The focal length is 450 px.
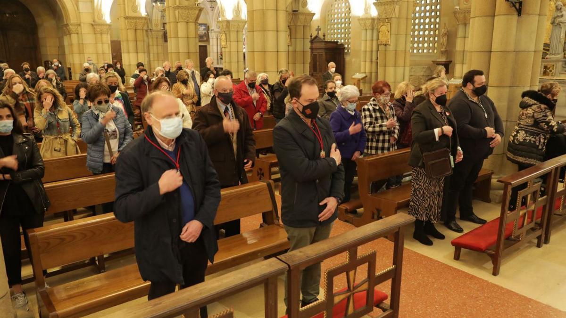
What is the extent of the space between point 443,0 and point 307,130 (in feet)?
58.4

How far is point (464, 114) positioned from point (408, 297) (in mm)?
2218

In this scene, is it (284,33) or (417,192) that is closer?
(417,192)

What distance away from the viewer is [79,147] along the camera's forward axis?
248 inches

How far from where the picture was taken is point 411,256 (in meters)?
4.50

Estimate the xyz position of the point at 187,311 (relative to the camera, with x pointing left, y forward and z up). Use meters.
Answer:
(0.41, 1.92, -0.65)

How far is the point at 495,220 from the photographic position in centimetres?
471

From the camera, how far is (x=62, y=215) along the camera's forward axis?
5.81 meters

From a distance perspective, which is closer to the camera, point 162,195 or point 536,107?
point 162,195

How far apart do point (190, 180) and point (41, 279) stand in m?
1.44

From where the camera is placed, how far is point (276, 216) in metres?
4.37

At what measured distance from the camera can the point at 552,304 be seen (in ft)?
12.0

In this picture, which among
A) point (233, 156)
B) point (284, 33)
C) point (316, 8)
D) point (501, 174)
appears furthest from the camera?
point (316, 8)

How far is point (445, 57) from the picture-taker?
735 inches

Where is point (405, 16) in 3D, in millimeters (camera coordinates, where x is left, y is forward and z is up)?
(-3853, 14219, 4482)

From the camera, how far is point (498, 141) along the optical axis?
5.08 m

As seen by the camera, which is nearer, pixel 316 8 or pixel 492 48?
pixel 492 48

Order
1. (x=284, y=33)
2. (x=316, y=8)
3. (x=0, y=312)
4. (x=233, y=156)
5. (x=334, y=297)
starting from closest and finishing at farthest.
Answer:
(x=0, y=312), (x=334, y=297), (x=233, y=156), (x=284, y=33), (x=316, y=8)

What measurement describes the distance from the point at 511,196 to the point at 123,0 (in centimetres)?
1762

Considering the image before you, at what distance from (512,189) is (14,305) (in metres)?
5.60

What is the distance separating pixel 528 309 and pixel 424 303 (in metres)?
0.80

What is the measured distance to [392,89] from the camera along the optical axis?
1481 centimetres

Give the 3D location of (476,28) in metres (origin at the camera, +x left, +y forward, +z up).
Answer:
(-2.67, 6.26, 1.81)
